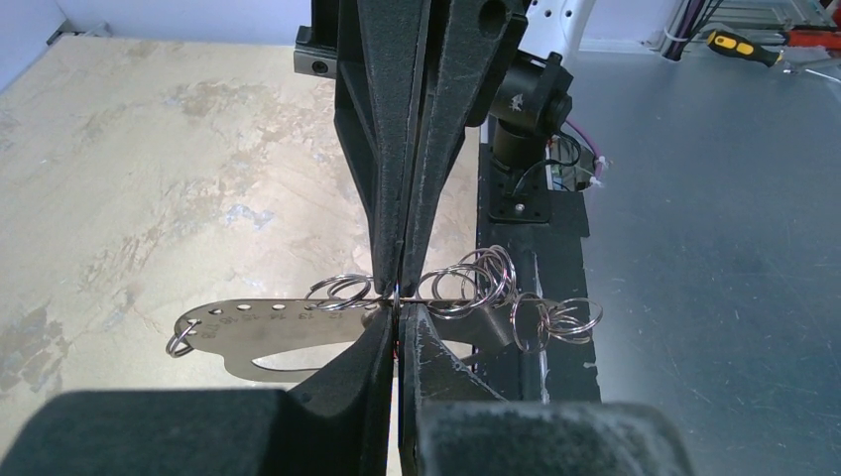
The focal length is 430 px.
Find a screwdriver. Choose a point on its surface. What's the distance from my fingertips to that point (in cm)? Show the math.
Where the fingertips would meet: pixel (404, 312), depth ≈ 14.8 cm
Screwdriver: pixel (731, 45), depth ≈ 64.9 cm
Ahead = object depth - fingertip depth = 64.9 - 14.8 = 50.1 cm
Right of the fingertips ≈ 47.7 cm
Down from the fingertips ≈ -32.8 cm
Distance = sqrt(ahead^2 + right^2 + down^2) = sqrt(50.1^2 + 47.7^2 + (-32.8)^2) = 76.6 cm
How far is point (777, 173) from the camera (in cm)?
52.7
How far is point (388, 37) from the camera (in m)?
0.109
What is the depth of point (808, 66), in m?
0.647
